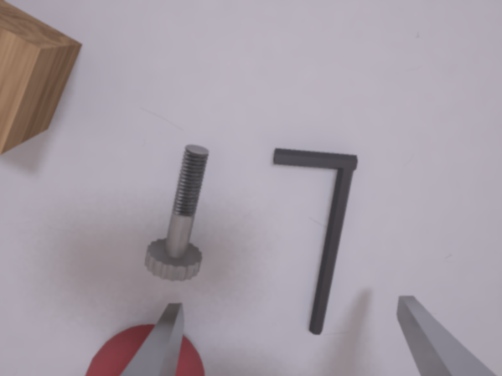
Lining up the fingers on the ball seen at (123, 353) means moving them 56 mm to the left and 13 mm down.
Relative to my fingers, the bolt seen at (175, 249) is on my left.
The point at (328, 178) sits 47 mm from the gripper's fingertips.
